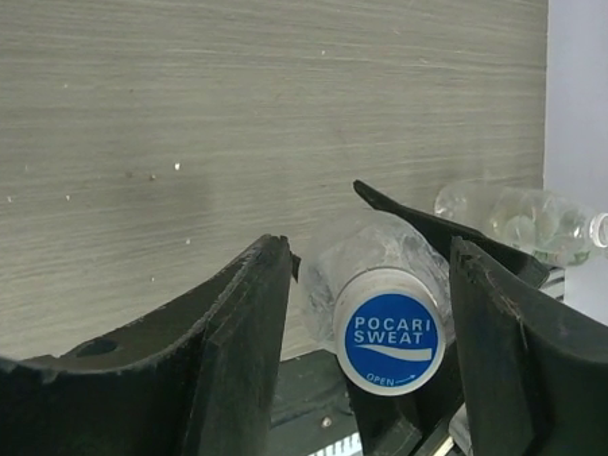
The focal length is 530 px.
**Approaching the blue cap at (388, 331) to sweep it apart from the bottle at (542, 223): come at it from the right or left, in camera terms?**
Right

**A hand reaching in from which edge of the photo is less likely to knock the bottle at (542, 223), right or left?**
Left

**Assuming the blue cap at (388, 331) and the bottle at (542, 223) were identical in real size, which would cover more pixels, the bottle at (542, 223) or the blue cap at (388, 331)?**
The blue cap

**If the two objects were slid sideways until they lined up along the camera's line of sight, which would be blocked from view, the bottle at (542, 223) or the blue cap at (388, 331)?**
The bottle

